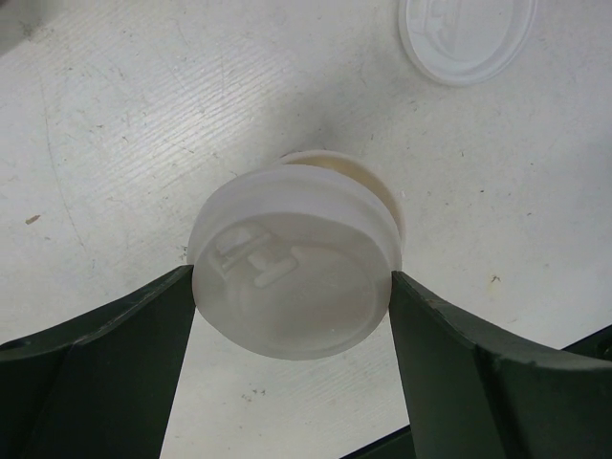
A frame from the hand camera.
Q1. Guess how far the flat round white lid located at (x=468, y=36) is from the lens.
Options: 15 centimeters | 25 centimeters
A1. 25 centimeters

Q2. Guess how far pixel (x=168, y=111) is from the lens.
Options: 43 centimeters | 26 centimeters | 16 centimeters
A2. 26 centimeters

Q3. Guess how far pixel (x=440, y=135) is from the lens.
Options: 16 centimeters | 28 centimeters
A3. 28 centimeters

